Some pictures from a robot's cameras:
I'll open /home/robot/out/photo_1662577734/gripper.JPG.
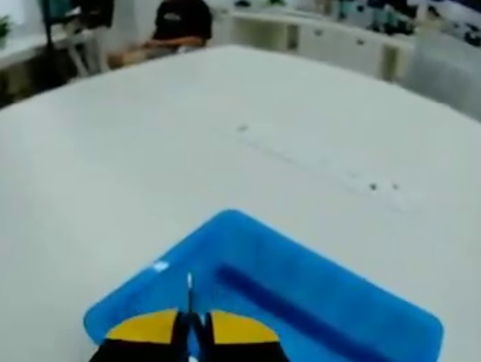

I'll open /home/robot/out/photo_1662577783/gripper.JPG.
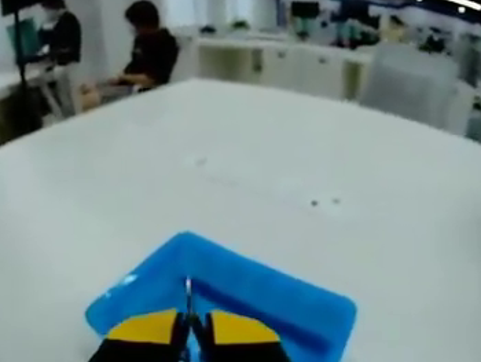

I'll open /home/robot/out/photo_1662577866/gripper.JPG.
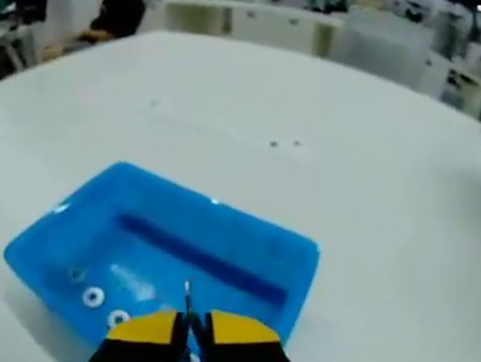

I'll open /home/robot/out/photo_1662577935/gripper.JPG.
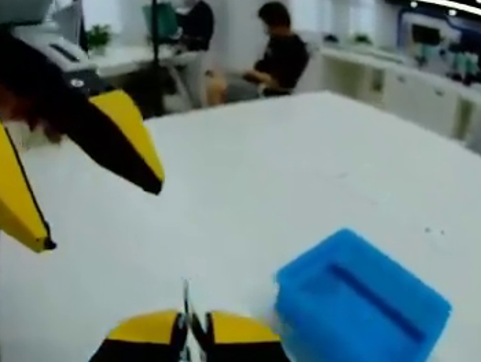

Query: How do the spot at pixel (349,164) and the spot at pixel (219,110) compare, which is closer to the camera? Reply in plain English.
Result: That's the spot at pixel (349,164).
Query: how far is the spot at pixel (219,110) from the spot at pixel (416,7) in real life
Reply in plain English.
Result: About 587.8cm, straight-line.
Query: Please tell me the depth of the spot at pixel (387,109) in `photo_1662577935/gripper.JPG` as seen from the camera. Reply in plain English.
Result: I'd estimate 238.9cm.
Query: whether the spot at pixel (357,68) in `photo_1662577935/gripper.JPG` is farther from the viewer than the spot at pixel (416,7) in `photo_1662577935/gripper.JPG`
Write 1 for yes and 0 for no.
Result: 0
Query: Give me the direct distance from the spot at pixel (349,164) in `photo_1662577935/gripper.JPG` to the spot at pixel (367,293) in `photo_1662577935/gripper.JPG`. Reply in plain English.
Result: Approximately 34.3cm.
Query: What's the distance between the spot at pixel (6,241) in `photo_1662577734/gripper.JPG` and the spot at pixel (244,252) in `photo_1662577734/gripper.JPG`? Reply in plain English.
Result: Approximately 22.2cm.
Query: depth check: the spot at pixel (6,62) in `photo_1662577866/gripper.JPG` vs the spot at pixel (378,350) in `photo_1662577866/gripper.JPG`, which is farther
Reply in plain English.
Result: The spot at pixel (6,62) in `photo_1662577866/gripper.JPG` is the farther one.
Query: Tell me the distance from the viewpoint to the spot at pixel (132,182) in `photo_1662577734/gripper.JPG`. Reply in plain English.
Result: The camera is 30.1cm from the spot at pixel (132,182) in `photo_1662577734/gripper.JPG`.
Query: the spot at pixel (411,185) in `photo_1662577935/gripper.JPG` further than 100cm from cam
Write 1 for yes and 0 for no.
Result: 0
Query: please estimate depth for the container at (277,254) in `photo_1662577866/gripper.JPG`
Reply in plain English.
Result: I'd say 18.9cm.
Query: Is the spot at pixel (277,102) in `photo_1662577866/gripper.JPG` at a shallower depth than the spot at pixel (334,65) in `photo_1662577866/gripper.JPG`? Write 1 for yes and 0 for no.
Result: 1
